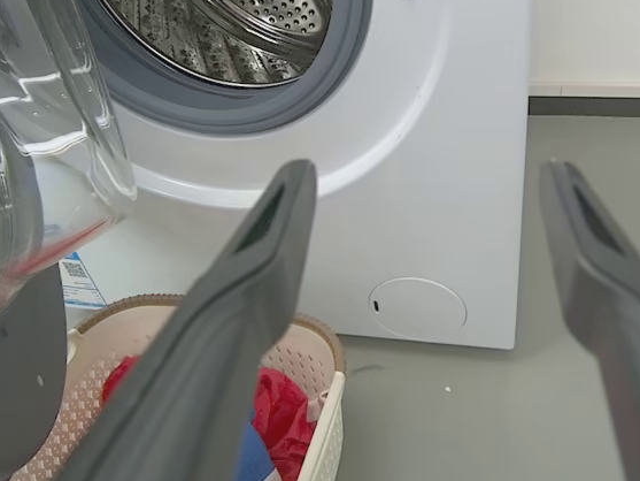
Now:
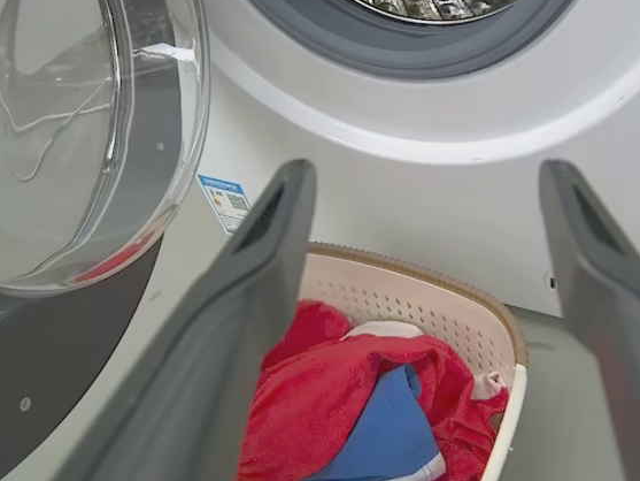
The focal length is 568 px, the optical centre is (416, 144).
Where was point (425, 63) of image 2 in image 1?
[245, 119]
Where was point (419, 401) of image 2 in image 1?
[255, 425]
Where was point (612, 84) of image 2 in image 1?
[393, 127]
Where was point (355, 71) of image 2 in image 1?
[181, 130]
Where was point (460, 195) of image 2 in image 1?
hidden
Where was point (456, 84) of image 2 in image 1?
[271, 136]
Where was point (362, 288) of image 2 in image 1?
hidden
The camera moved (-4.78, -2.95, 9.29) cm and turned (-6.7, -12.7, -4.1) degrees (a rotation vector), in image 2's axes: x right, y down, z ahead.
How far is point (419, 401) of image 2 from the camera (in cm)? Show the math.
Match in image 1: (255, 425)
Lens distortion: small
Corrected for the turn = (255, 425) rotated by (6.7, 12.7, 4.1) degrees = (374, 331)
Disparity in y = 331 - 401 = -70 px
Pixels from centre = 331 - 144 = 187 px
Depth = (focal length × move down - pixels from centre × move ahead) / disparity = (568 × (-2.95) - 187 × 9.29) / (-70) = (-1675.6 - 1737.23) / (-70) = -3412.83 / (-70) = 48.8 cm
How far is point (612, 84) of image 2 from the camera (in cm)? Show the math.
Match in image 1: (393, 127)
Lens distortion: small
Corrected for the turn = (393, 127) rotated by (6.7, 12.7, 4.1) degrees = (524, 62)
Disparity in x = 524 - 612 = -88 px
Pixels from centre = 524 - 416 = 108 px
Depth = (focal length × move right - pixels from centre × move ahead) / disparity = (568 × (-4.78) - 108 × 9.29) / (-88) = (-2715.04 - 1003.32) / (-88) = -3718.36 / (-88) = 42.3 cm
